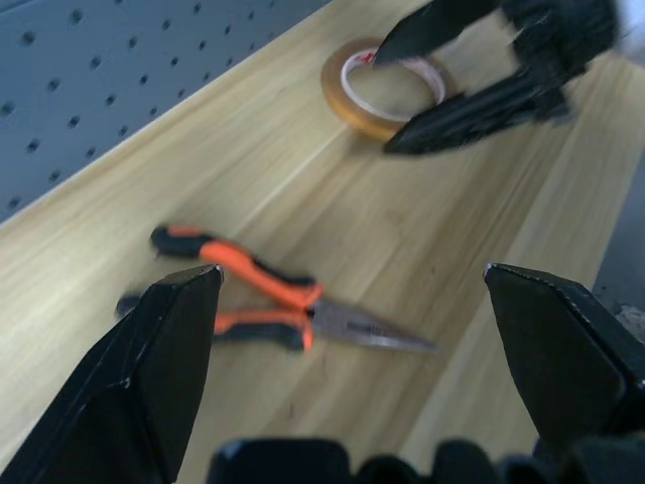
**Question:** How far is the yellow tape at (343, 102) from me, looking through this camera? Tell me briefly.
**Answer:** The depth of the yellow tape at (343, 102) is 11.2 inches.

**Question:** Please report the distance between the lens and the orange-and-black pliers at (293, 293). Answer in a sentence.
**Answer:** From where the picture was taken, the orange-and-black pliers at (293, 293) are about 7.9 inches away.

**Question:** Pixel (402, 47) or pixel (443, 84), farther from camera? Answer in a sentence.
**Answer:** Comparing pixel (402, 47) with pixel (443, 84), the object at greater depth is pixel (443, 84).

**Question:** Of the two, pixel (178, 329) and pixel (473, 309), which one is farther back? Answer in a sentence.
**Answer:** Between pixel (473, 309) and pixel (178, 329), the one that lies farther from the camera is pixel (473, 309).

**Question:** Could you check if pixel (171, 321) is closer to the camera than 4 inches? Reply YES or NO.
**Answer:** YES.

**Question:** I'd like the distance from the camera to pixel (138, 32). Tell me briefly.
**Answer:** Along the camera's viewing axis, pixel (138, 32) is 8.5 inches out.

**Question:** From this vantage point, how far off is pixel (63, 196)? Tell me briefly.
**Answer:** The camera's distance to pixel (63, 196) comes out to 9.0 inches.

